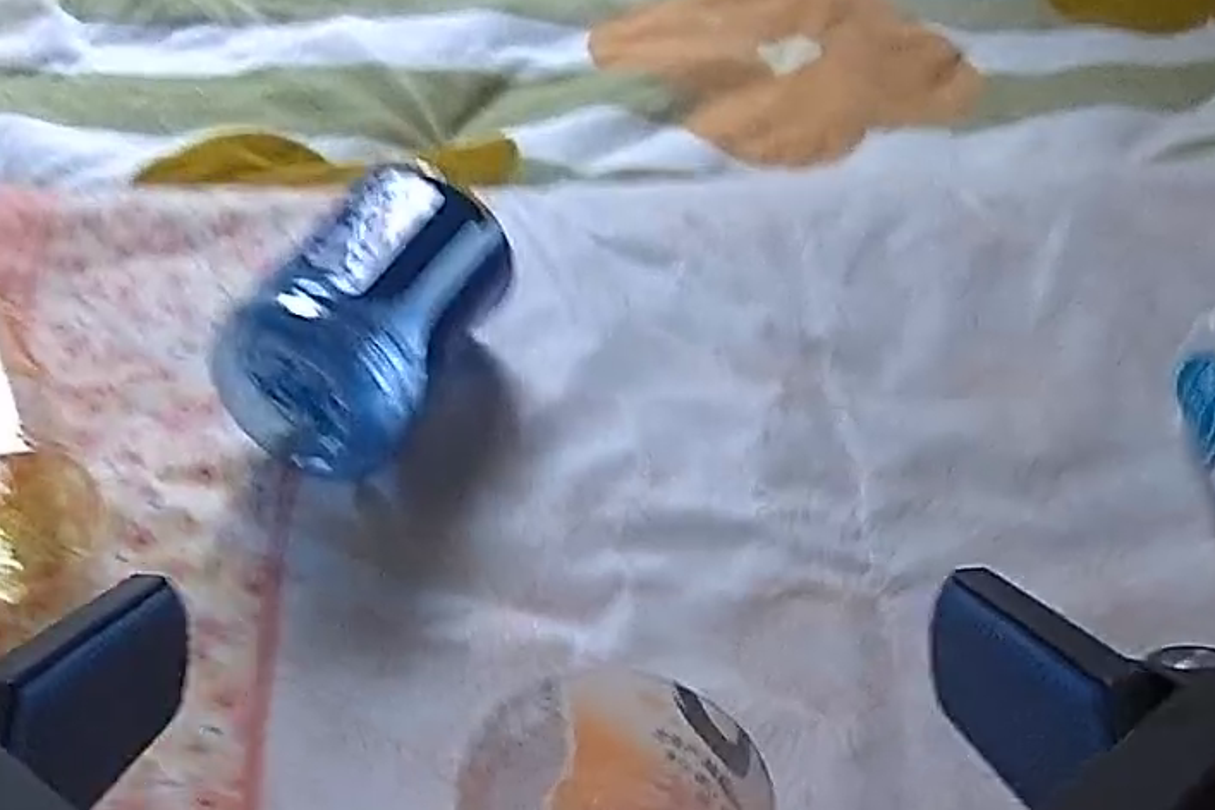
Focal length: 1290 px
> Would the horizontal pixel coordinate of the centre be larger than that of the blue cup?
Yes.
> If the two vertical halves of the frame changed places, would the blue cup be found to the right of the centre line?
Yes.
